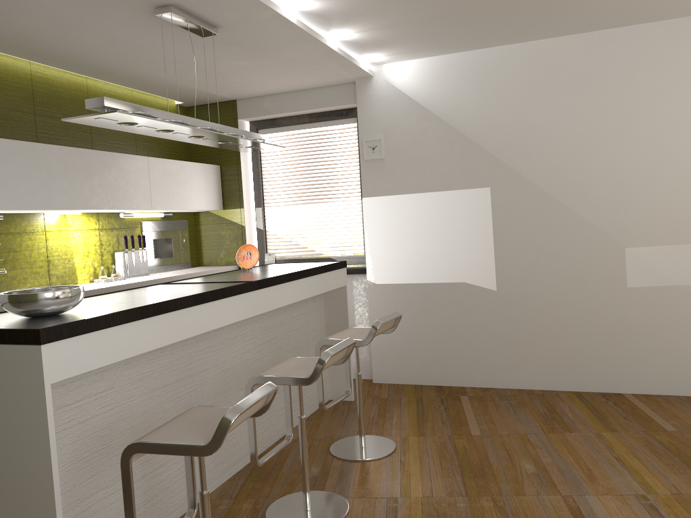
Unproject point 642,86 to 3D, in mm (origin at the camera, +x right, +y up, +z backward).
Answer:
(2180, 1265, -4390)

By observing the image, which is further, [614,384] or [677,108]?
[614,384]

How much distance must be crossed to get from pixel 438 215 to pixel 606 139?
4.59ft

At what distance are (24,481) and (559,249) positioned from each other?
12.8 ft

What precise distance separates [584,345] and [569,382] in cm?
32

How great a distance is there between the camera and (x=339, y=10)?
3.72m

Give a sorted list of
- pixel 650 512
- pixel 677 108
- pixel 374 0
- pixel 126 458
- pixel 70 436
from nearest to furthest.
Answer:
pixel 126 458, pixel 70 436, pixel 650 512, pixel 374 0, pixel 677 108

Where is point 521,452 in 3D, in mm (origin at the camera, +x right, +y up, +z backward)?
(1051, -1160, -3577)

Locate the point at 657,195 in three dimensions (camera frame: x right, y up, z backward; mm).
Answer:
(2300, 470, -4410)

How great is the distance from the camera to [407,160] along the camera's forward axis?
16.6 ft

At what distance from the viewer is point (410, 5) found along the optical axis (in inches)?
146

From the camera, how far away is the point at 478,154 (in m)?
4.85

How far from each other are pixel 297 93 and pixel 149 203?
1.70 m

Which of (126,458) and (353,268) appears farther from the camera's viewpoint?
(353,268)

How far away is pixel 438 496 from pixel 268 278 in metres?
1.52

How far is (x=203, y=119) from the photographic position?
5.86 meters

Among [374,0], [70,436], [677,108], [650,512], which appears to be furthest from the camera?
[677,108]

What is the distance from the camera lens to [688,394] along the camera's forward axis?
4442mm

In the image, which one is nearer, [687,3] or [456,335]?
[687,3]

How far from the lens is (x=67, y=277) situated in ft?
14.6

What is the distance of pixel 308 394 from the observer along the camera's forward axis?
4.51 metres

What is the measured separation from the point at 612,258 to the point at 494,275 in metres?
0.88

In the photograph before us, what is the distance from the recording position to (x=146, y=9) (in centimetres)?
328
